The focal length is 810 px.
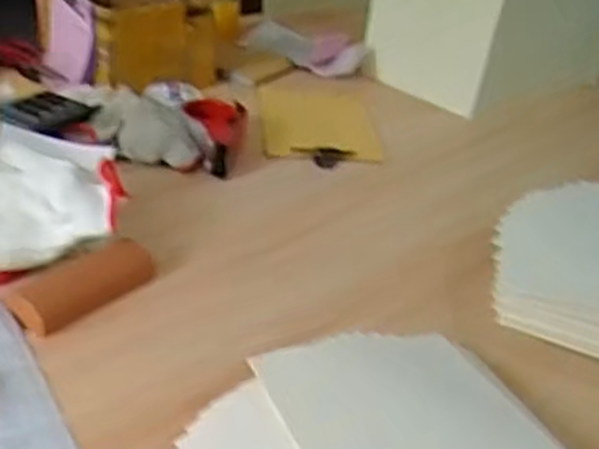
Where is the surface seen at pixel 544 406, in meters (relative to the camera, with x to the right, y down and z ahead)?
(0.286, 0.213, 0.966)

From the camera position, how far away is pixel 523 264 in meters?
1.128

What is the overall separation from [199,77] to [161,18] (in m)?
0.220

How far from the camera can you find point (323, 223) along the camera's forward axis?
1.149m

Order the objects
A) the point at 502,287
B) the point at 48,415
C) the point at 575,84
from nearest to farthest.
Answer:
1. the point at 48,415
2. the point at 502,287
3. the point at 575,84

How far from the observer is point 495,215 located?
1.145 metres

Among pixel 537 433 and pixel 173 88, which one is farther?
pixel 173 88

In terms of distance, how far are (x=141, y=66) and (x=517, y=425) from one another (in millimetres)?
942

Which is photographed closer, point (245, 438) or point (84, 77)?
point (245, 438)

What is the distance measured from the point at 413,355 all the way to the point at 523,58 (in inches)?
38.90

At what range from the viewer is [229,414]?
0.745 m

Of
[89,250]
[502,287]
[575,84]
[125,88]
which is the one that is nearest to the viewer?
[89,250]

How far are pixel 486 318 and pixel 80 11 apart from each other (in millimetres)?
879

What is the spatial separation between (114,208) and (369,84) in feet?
3.102

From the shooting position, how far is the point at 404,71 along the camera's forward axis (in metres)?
1.819

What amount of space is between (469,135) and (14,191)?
2.948 feet

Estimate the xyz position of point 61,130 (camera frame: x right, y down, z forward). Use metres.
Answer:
(-0.353, -0.140, 1.193)

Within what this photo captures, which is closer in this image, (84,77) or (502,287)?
(502,287)

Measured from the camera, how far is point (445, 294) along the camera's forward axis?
1062 millimetres

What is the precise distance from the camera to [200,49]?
5.186 feet

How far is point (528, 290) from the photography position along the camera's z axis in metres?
1.131

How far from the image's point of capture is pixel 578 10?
1580 mm

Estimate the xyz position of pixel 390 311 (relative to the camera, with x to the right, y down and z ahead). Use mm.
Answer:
(121, 117, 1098)
